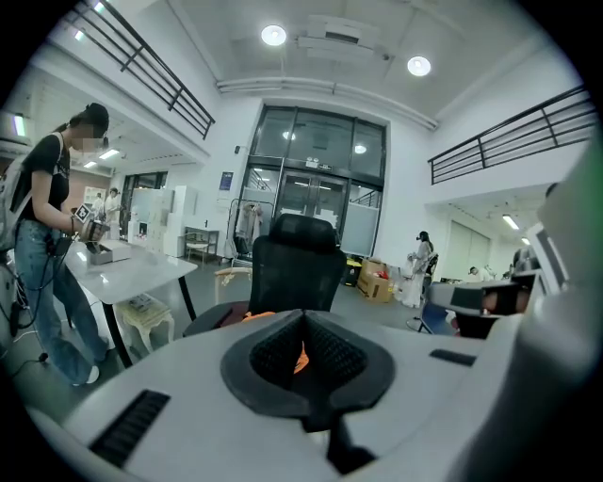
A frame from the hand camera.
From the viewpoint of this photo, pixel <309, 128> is 3.25 m away.
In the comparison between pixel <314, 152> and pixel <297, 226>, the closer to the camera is pixel <297, 226>.
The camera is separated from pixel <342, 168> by 3.24 m.
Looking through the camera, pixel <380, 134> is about 3.22 m away.
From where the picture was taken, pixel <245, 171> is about 3.30 m away.
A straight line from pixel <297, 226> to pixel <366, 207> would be 3.21 m long.
